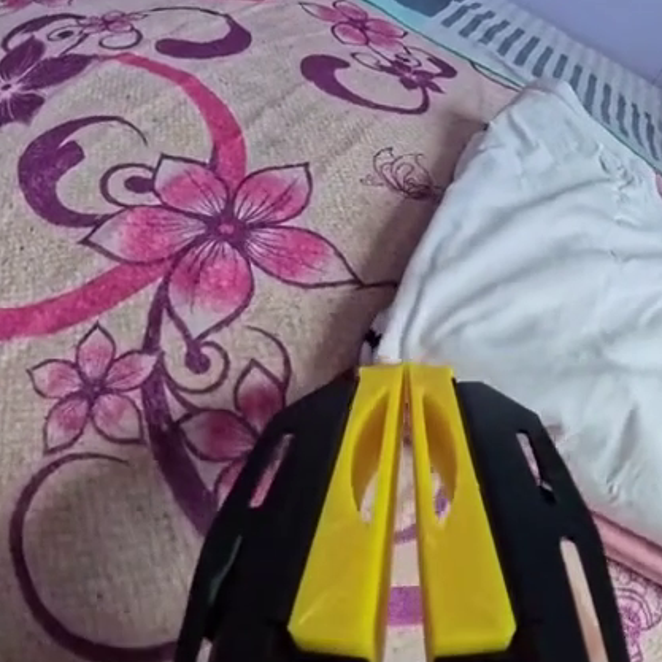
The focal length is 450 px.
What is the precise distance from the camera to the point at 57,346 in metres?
0.217

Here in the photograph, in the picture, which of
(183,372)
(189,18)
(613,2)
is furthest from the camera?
(613,2)

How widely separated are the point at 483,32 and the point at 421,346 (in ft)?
2.503

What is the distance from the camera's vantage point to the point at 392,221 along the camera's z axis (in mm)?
319

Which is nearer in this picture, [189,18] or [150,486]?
[150,486]

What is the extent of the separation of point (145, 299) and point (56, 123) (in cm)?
19.9

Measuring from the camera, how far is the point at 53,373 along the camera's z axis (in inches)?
8.19

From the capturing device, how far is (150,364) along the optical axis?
8.69 inches

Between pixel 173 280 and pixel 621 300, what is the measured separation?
313mm

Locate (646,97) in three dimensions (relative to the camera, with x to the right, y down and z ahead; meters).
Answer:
(0.716, -0.583, 0.814)

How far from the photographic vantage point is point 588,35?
3.011ft

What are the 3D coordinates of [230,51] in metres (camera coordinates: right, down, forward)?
(-0.109, -0.281, 0.408)

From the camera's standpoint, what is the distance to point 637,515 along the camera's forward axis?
0.660 ft

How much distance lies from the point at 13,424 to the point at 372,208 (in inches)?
10.35

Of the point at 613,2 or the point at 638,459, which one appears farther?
the point at 613,2

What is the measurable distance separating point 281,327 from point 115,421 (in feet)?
0.324

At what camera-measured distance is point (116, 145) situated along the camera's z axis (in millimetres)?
306

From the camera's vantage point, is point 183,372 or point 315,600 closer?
point 315,600

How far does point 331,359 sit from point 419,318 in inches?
2.15

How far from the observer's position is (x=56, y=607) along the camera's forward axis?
0.152 metres

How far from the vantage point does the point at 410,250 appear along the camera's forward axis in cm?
30.6

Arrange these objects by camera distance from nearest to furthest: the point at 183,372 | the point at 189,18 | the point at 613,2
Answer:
the point at 183,372, the point at 189,18, the point at 613,2

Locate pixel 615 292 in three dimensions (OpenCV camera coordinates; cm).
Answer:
(21.5, -3.4, 29.7)
